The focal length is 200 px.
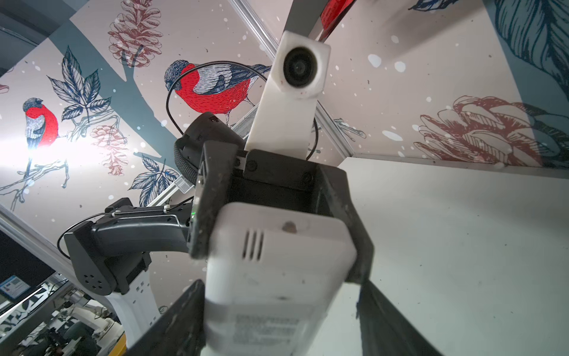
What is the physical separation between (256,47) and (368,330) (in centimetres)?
83.5

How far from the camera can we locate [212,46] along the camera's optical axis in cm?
71.3

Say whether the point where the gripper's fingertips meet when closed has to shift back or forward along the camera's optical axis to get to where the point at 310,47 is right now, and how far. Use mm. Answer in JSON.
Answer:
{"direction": "forward", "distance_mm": 28}

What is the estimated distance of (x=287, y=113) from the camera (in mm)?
139

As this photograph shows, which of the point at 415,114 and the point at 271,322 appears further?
the point at 415,114

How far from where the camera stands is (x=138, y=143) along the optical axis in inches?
28.06

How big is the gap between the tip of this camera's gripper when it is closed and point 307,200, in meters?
0.062

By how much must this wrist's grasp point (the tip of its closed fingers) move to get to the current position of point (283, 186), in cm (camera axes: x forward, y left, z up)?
(4.5, -0.1, 4.3)

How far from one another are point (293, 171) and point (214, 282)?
8.4cm

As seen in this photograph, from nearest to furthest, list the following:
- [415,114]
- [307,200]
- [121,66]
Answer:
[307,200]
[415,114]
[121,66]

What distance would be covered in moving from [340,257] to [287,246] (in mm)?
20

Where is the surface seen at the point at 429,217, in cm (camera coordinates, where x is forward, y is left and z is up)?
(34.7, -25.3, -6.8)

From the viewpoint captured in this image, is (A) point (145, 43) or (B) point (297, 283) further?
(A) point (145, 43)

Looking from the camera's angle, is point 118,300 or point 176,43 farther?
point 176,43

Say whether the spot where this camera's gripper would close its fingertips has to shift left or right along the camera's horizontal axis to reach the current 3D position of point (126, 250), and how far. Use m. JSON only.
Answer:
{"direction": "left", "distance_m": 0.233}

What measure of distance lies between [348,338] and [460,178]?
321 mm

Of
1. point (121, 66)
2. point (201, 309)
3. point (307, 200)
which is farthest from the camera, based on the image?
point (121, 66)

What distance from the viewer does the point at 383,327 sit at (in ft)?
0.233

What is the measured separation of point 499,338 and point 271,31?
833 millimetres

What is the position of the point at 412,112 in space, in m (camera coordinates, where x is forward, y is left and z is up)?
(0.444, -0.287, 0.131)

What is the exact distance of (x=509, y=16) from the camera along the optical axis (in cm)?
23.6

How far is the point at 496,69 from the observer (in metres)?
0.278

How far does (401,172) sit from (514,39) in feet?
0.940

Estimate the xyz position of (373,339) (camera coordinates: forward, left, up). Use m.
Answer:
(0.079, -0.035, -0.061)

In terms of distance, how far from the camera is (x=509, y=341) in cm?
19.1

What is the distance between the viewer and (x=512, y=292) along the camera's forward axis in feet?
0.697

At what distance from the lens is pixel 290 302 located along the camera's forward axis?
0.074 metres
